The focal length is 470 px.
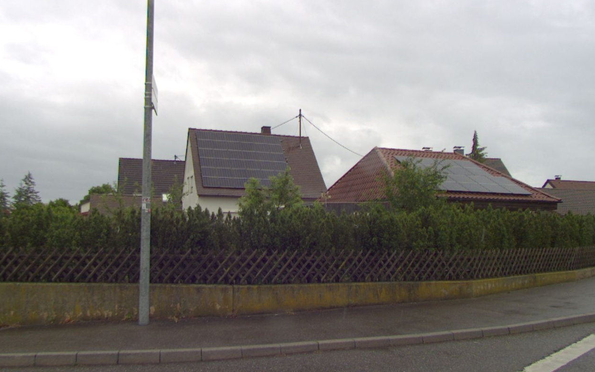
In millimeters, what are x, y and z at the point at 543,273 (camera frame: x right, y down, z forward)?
(5723, 1983, 11678)

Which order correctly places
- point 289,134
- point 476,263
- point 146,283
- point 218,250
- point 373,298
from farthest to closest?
point 289,134, point 476,263, point 373,298, point 218,250, point 146,283

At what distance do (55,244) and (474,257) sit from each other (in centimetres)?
797

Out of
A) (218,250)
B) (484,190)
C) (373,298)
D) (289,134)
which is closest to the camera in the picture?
(218,250)

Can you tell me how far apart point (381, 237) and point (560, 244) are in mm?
6953

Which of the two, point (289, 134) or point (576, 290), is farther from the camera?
point (289, 134)

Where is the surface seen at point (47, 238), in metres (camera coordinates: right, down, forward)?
(-4.29, 0.84, 7.57)

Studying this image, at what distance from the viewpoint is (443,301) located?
359 inches

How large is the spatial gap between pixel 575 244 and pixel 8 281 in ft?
46.6

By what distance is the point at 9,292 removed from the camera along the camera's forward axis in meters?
7.12

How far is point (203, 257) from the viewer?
25.4 ft

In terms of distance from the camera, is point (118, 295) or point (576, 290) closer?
point (118, 295)

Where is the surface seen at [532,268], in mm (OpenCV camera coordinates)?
(5396, 1849, 11489)

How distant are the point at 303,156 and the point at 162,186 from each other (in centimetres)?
2134

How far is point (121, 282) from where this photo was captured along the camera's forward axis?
7436 mm

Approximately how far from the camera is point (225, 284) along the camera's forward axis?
7.60 m

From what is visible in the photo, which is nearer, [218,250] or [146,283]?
[146,283]

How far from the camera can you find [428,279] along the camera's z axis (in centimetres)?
928

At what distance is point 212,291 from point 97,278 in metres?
2.00

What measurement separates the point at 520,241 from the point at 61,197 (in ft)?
119

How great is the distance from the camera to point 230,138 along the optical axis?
111 ft

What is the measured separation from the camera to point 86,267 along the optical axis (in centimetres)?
738

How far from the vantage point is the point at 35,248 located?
7.65 m
